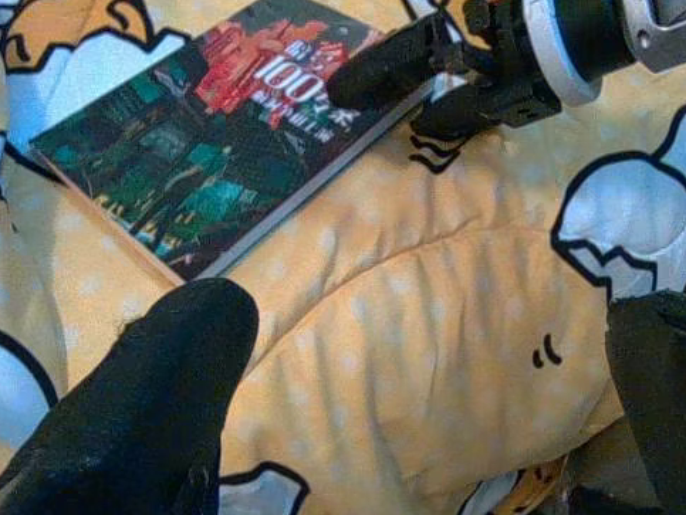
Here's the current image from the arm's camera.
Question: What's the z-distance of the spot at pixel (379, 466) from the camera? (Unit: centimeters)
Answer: 31.3 cm

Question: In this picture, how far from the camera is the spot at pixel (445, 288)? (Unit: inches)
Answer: 12.4 in

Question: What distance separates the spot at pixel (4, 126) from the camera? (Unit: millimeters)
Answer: 316 mm

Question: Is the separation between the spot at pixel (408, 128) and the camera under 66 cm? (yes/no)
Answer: Yes

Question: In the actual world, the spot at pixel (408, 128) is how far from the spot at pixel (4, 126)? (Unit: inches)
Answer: 8.7 in

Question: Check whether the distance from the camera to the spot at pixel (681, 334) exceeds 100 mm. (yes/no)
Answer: No

